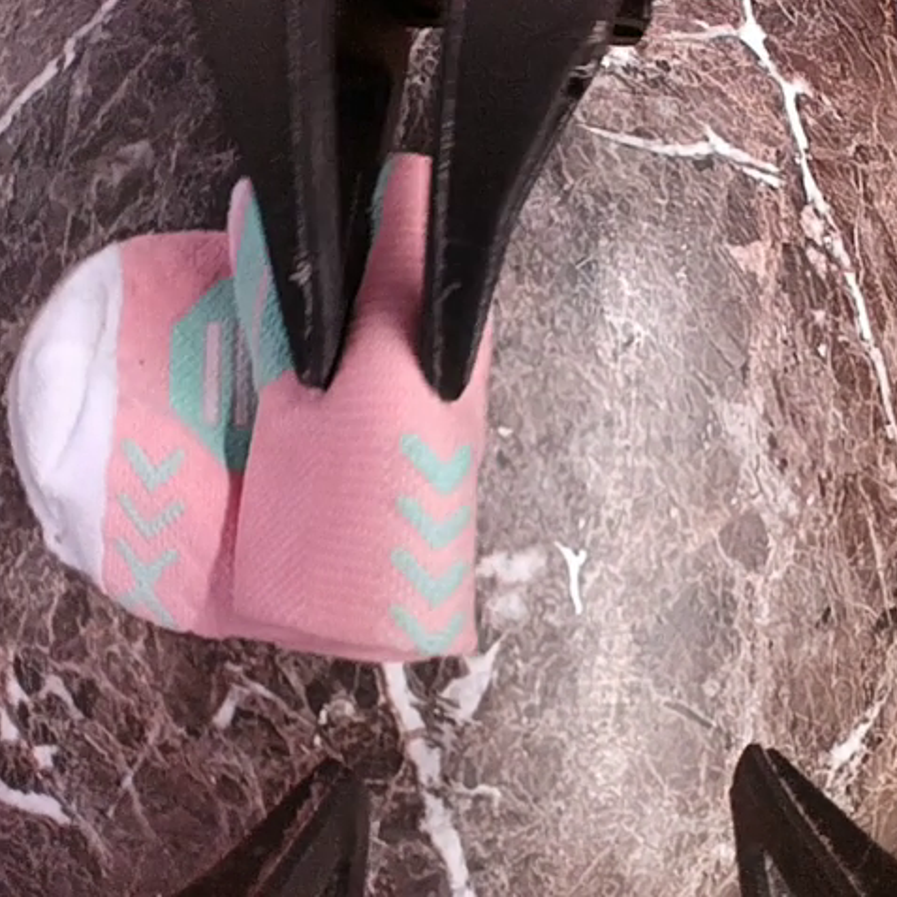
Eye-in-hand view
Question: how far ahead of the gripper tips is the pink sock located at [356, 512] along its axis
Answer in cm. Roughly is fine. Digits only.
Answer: 2

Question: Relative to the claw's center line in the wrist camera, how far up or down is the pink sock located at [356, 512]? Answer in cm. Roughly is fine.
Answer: up: 4

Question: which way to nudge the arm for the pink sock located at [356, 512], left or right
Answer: left

